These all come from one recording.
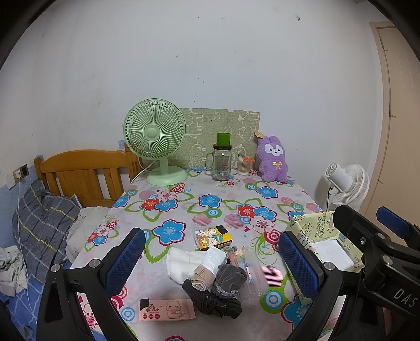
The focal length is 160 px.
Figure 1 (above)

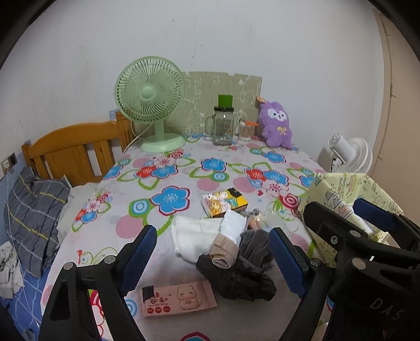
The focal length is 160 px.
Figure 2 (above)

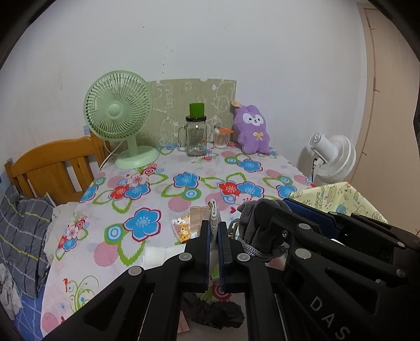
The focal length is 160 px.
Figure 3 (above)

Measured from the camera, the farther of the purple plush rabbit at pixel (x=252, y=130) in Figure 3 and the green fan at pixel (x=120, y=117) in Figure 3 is the purple plush rabbit.
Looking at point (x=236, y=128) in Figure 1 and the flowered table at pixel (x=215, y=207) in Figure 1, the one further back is point (x=236, y=128) in Figure 1.
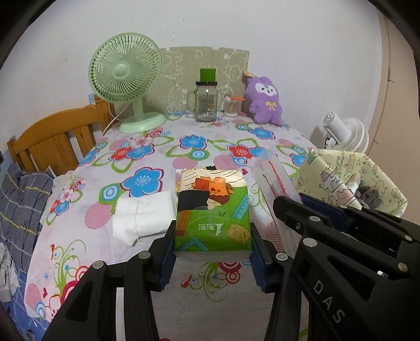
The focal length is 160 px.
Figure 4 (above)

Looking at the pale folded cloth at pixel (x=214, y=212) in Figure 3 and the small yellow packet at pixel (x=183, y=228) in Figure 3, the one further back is the small yellow packet.
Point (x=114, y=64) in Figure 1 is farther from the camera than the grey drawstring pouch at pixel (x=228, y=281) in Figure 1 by 311 mm.
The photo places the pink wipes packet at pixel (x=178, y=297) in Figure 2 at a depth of 156 mm.
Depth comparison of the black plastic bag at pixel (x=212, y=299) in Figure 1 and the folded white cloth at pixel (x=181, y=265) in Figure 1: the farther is the folded white cloth.
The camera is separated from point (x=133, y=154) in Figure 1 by 676 mm.
